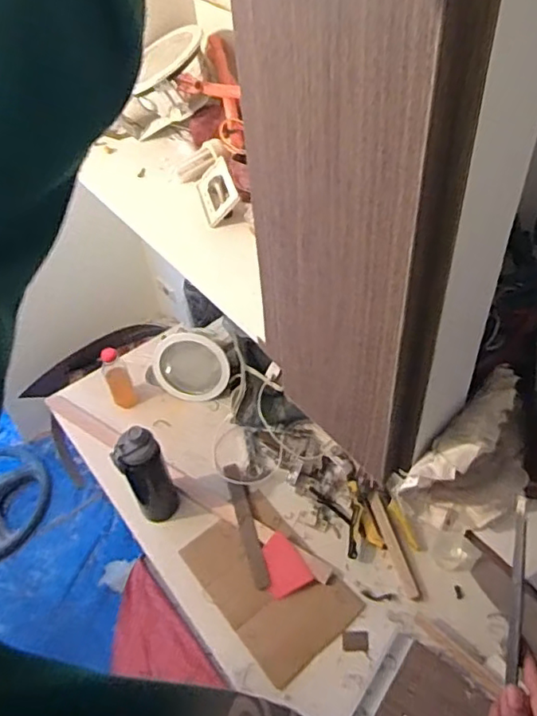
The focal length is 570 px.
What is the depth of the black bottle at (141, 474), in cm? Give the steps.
Edges: (123, 432), (173, 516)
Physical size ~ 19.3 cm
Size in pixels = sqrt((173 - 123)**2 + (516 - 432)**2) = 98 px
Depth = focal length * physical size / size in pixels = 570 * 19.3 / 98 = 112.3 cm
